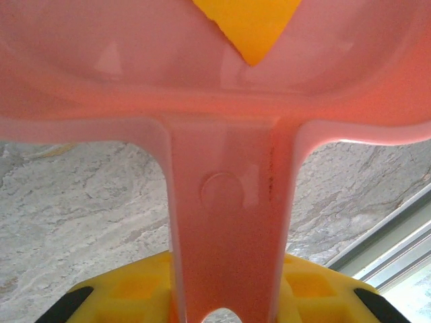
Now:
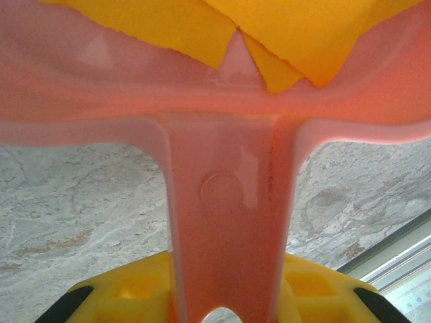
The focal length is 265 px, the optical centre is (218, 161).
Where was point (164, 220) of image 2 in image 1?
[84, 262]
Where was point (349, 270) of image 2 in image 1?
hidden
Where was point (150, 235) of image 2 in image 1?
[76, 276]
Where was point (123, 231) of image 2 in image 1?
[48, 275]
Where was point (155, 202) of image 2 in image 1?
[68, 249]
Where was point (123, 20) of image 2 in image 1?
out of view
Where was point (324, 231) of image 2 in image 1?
hidden
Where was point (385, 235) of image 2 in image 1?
[338, 251]
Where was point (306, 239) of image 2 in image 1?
hidden
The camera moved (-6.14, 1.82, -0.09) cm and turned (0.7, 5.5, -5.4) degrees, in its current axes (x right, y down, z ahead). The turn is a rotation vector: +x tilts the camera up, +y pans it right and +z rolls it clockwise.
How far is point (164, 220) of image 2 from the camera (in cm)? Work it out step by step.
Match in image 1: (84, 262)
Lens distortion: small
Corrected for the turn = (84, 262) rotated by (-0.7, -5.5, 5.4) degrees = (40, 257)
Shift in x = 40 - 164 = -124 px
Pixels from centre = 40 - 218 = -178 px
Depth = (focal length · move right - pixels from centre · move ahead) / shift = (265 · (-6.14) - (-178) · (-0.09)) / (-124) = (-1627.1 - 16.02) / (-124) = -1643.12 / (-124) = 13.3 cm
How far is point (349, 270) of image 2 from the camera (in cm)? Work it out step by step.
Match in image 1: hidden, so can't triangulate
Depth ≈ 22.7 cm
